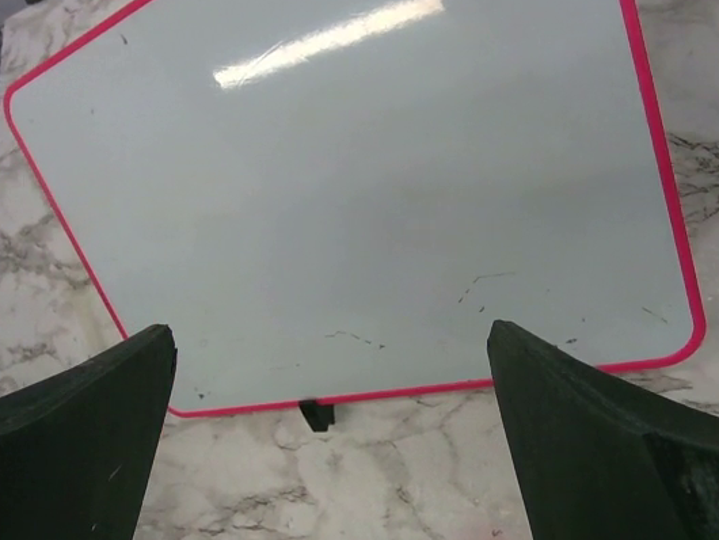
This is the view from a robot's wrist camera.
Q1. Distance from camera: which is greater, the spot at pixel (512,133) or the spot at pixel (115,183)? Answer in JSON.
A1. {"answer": "spot at pixel (115,183)"}

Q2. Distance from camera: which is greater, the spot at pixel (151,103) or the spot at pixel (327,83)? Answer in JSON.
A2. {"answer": "spot at pixel (151,103)"}

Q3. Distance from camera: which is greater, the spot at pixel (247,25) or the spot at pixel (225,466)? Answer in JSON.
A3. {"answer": "spot at pixel (225,466)"}

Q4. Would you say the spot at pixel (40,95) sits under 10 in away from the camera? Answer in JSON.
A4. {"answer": false}

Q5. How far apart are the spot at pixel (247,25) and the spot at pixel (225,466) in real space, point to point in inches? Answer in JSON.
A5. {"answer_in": 14.3}

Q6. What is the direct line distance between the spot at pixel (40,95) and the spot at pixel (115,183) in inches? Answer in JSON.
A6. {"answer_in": 3.3}

